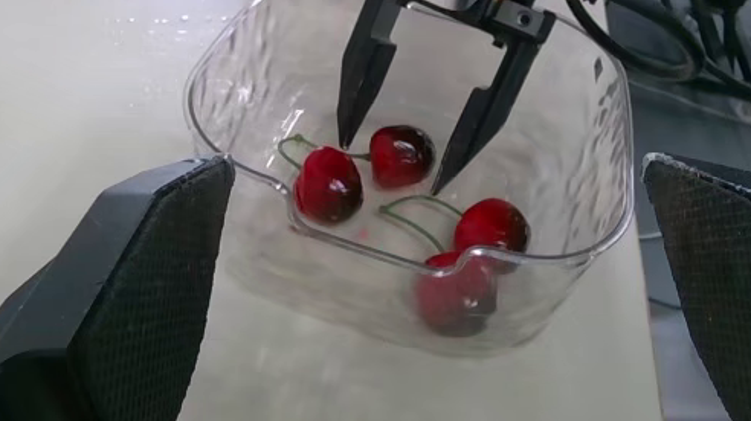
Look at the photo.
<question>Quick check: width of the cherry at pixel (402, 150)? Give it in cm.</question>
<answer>2.9</answer>
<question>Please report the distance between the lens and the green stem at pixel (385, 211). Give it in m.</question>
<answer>0.269</answer>
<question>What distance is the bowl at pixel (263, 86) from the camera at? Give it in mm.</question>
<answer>300</answer>
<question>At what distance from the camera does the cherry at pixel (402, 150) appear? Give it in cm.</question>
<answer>26.5</answer>
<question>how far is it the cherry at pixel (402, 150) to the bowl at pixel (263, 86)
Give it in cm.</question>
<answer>8.3</answer>
